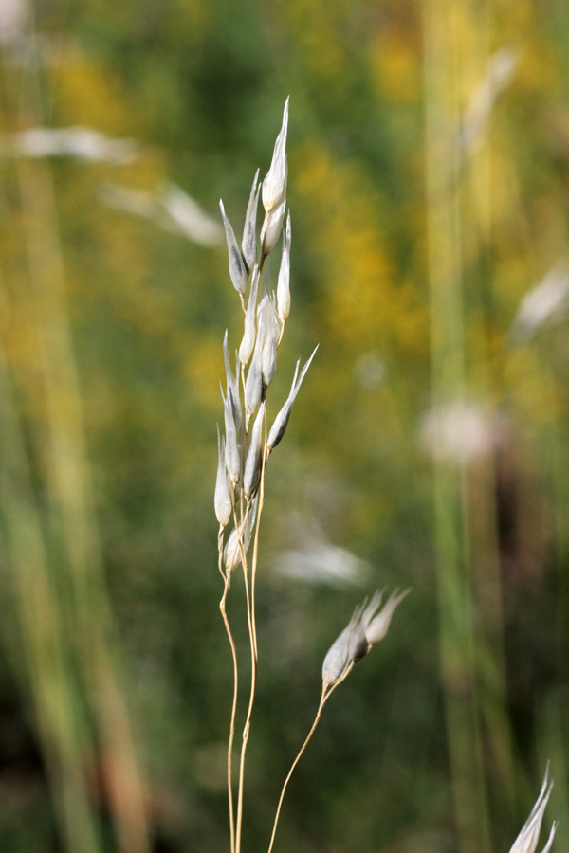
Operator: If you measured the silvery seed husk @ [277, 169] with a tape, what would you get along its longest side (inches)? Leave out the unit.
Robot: 0.4
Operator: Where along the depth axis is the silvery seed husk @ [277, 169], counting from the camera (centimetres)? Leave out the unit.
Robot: 6.7
